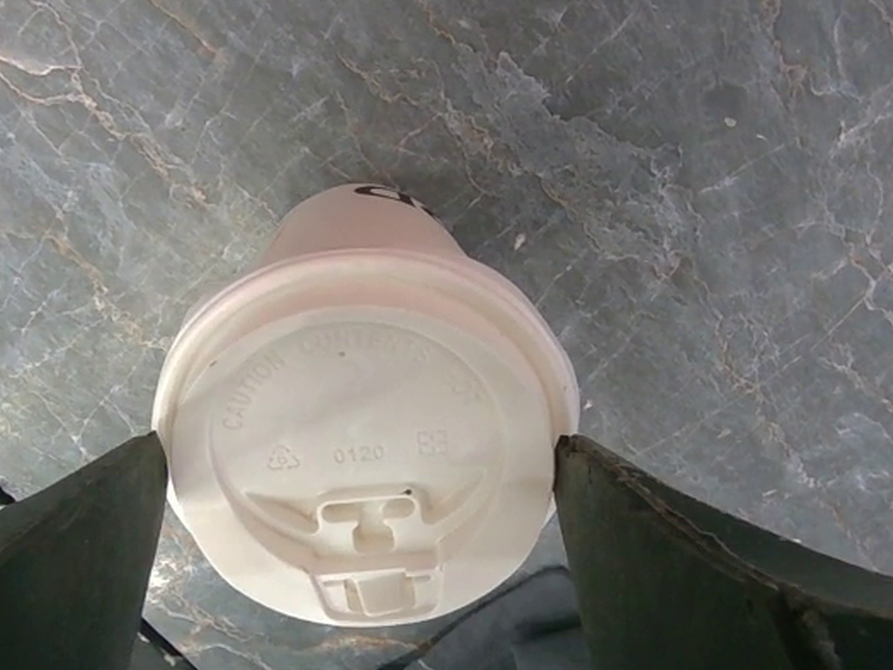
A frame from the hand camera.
Question: What width must the gripper clear to close on the white sip lid?
Answer: 8.7 centimetres

Question: Depth estimate for the white sip lid, please.
Answer: 14.1 centimetres

